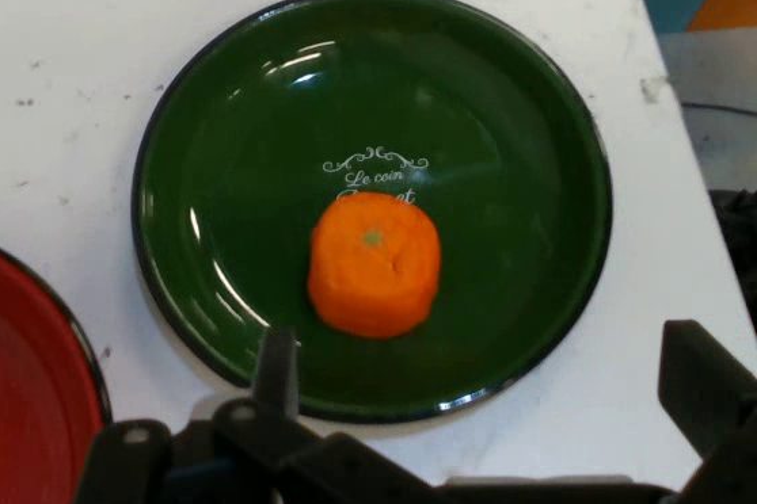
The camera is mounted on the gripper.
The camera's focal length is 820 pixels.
Wider than 9 centimetres? I mean the green plate. Reply YES or NO.
Answer: YES
Work out which of the green plate and the orange is closer to the camera.
Answer: orange
